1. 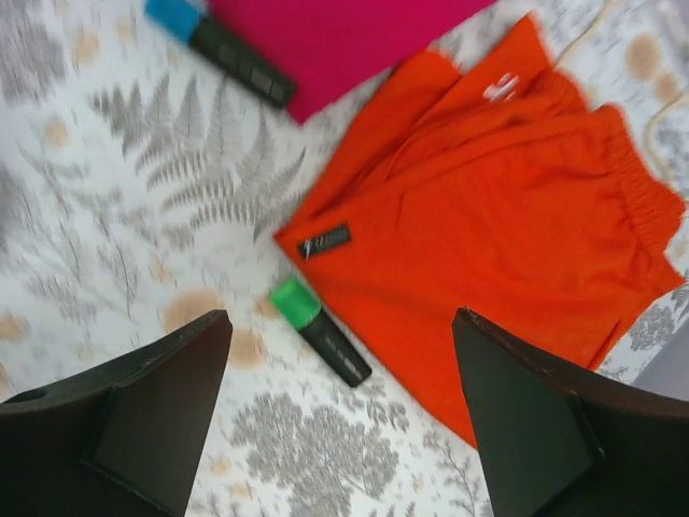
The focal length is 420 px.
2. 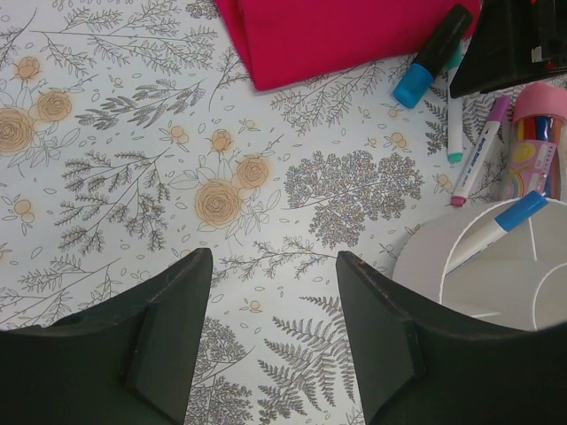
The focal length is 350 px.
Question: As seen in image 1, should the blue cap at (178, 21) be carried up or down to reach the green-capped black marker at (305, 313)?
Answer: down

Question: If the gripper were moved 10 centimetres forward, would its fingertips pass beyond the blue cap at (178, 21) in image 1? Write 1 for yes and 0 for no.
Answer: 0

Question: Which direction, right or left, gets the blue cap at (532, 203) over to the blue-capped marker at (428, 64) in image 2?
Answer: left

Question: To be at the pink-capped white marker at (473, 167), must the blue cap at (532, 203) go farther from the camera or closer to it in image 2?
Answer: farther

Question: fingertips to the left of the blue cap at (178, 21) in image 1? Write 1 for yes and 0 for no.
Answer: 0

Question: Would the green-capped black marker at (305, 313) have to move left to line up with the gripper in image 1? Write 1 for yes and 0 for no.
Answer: 0

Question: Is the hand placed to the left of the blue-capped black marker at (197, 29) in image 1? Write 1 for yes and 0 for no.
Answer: 0

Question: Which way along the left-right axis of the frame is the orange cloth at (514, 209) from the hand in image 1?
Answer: right

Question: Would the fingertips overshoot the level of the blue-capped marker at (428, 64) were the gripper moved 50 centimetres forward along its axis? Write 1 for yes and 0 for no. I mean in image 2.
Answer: 1

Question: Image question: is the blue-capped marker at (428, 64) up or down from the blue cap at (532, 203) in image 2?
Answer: up

